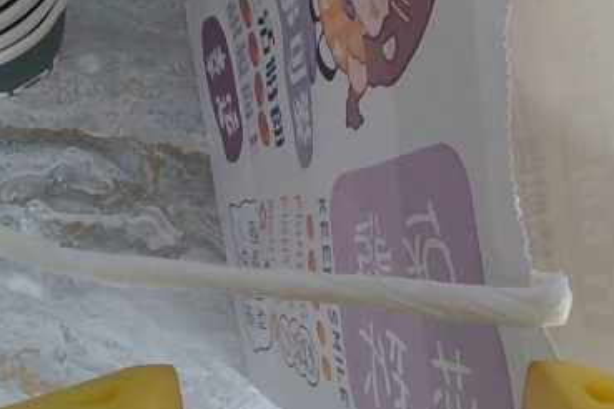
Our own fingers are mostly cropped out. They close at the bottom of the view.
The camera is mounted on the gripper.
What distance separates the white twisted-paper handle near [538, 305] from the camera (cm)? Round it. Digits only.
=> 8
Is the target, the white twisted-paper handle near [538, 305], left or right of where the fingers are?
=> right
